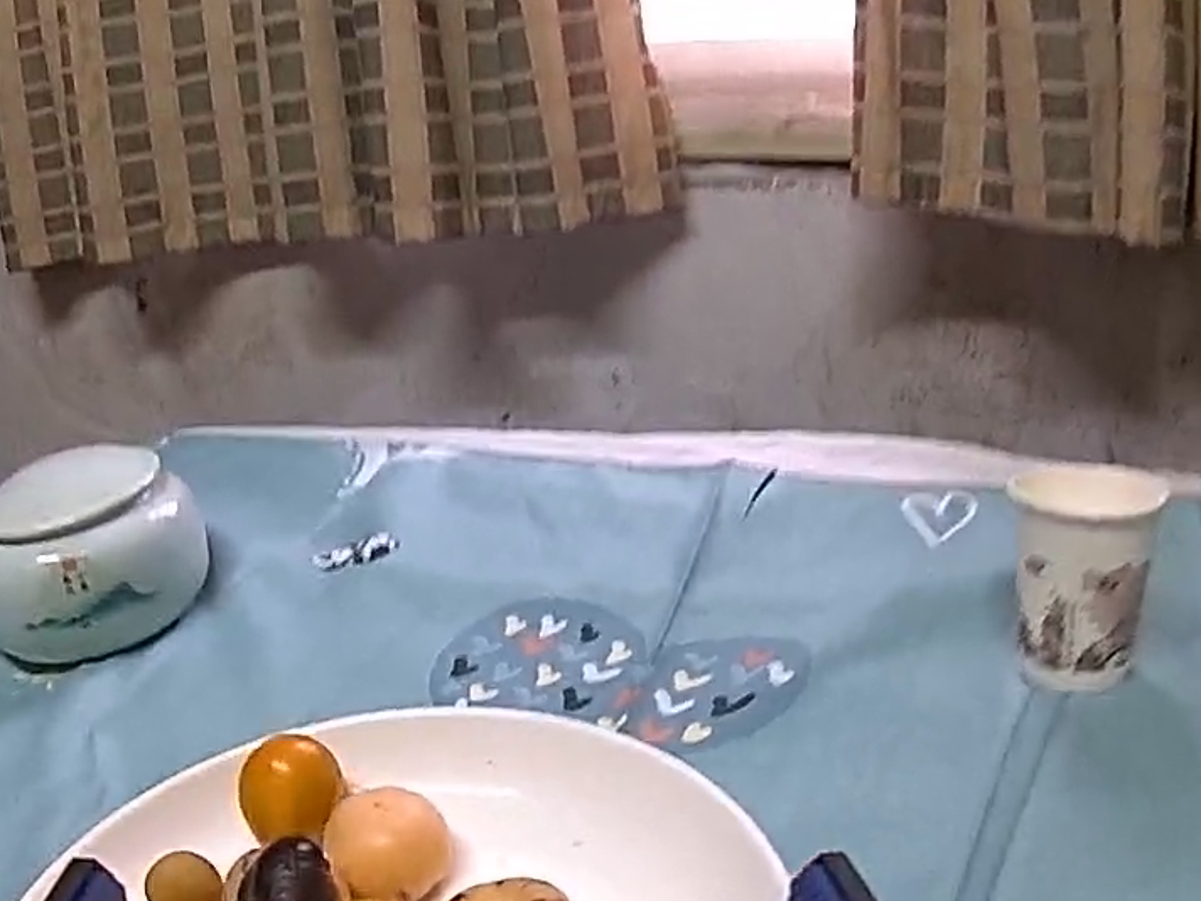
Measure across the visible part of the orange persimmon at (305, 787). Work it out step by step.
Physical span ≈ 3.9 cm
Edges: (238, 787), (346, 787)
Apparent span = 346 - 238 = 108 px
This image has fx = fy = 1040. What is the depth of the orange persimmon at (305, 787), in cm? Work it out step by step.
Distance = focal length × physical span / apparent span = 1040 × 3.9 / 108 = 37.6 cm
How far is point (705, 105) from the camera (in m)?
0.961
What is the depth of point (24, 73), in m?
1.139
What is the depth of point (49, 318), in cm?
138.1
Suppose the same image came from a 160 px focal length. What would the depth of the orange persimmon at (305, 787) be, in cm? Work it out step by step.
Distance = focal length × physical span / apparent span = 160 × 3.9 / 108 = 5.8 cm
